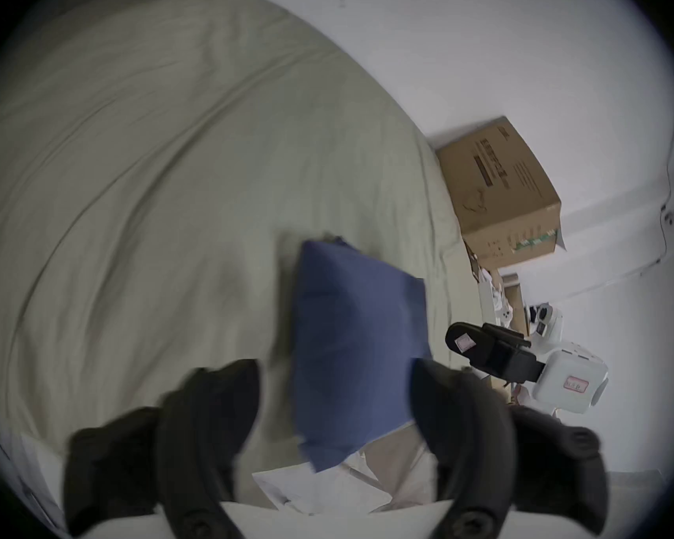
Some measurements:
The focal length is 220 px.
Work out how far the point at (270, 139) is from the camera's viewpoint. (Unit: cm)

~22.5 centimeters

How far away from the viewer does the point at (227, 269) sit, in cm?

~16.0 centimeters

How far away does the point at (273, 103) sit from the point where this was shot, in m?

~0.244 meters

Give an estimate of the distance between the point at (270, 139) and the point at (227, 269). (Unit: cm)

~16.4 centimeters

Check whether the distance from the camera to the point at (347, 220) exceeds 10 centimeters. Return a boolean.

true

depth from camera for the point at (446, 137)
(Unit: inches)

~40.6 inches

